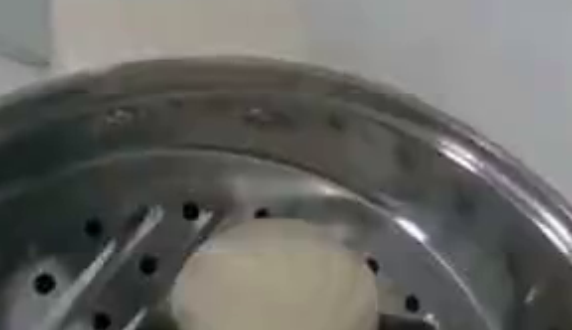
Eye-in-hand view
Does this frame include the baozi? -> yes
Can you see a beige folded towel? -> no
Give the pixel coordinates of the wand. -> I don't see the wand anywhere in the frame.
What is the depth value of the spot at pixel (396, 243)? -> about 247 millimetres
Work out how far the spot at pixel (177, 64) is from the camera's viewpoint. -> about 172 millimetres
